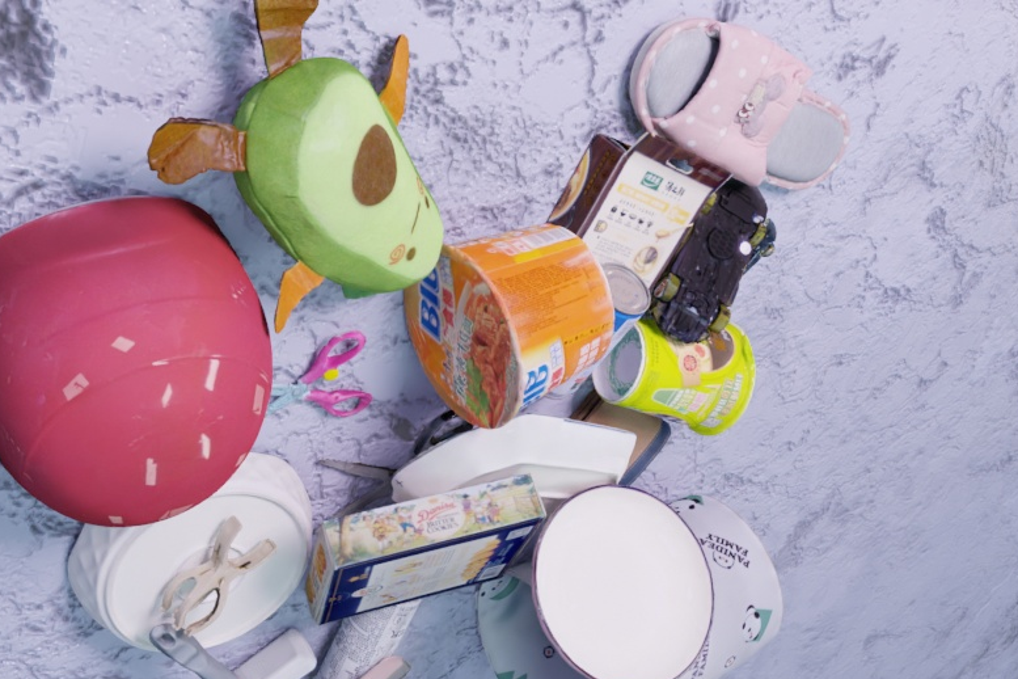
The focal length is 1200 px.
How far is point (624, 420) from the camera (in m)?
1.175
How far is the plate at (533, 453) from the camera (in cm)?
107.5
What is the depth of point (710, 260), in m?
1.047
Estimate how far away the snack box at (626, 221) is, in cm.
100.3
